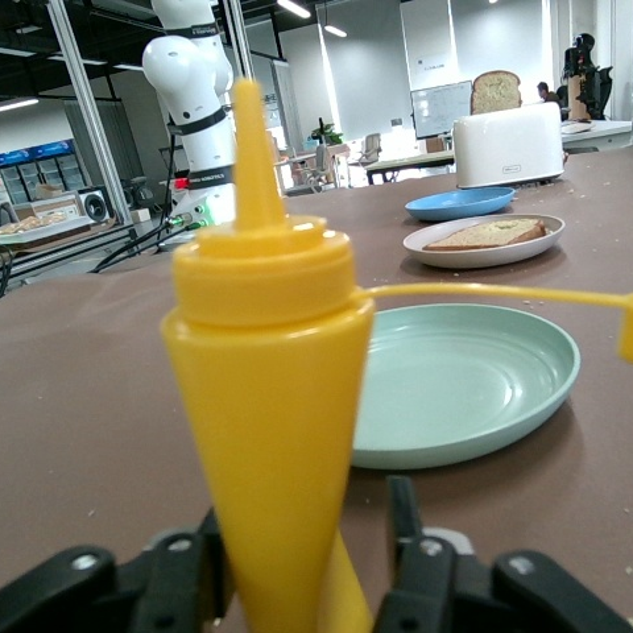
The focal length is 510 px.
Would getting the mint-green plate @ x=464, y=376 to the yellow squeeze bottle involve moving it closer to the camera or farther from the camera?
closer
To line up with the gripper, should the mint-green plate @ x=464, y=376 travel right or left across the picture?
left
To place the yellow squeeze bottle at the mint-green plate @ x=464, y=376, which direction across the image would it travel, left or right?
right
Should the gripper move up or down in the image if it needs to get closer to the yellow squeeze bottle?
up
